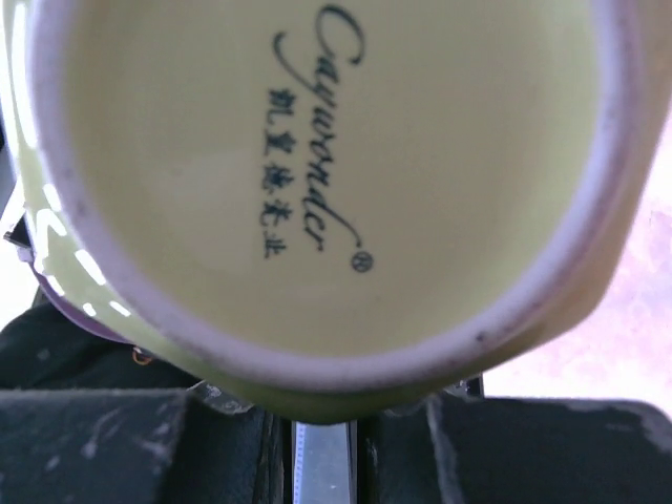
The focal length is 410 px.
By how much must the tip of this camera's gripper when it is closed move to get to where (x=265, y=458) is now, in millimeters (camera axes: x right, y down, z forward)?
(-3, -1, -110)

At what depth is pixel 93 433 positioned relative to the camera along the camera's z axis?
3.2 centimetres

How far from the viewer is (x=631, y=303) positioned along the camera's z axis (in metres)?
0.269

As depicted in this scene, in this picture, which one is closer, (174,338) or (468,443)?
(468,443)

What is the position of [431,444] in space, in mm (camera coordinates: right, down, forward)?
(7, 15, 32)

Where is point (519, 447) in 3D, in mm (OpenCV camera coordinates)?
(14, 15, 32)

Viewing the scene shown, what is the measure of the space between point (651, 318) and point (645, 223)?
0.063 m

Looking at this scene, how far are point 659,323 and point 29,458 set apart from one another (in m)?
0.314

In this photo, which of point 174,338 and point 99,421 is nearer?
point 99,421

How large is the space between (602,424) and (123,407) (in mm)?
40

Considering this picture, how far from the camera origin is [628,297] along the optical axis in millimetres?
272

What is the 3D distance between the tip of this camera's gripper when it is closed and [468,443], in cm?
11.8

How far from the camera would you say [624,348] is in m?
0.268

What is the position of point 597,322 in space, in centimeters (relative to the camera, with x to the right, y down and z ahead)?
(18.5, 4.8, 28.8)

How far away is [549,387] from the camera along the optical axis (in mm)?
314

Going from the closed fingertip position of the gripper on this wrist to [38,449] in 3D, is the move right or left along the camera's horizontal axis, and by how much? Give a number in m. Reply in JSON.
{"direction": "left", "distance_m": 0.019}

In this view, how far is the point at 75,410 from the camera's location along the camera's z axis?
0.109 feet

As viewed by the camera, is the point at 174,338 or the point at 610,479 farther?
the point at 174,338

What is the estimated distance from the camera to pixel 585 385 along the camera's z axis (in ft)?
0.944

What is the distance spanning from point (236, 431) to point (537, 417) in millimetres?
24

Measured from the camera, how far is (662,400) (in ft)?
0.794

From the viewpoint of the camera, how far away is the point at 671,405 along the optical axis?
237mm
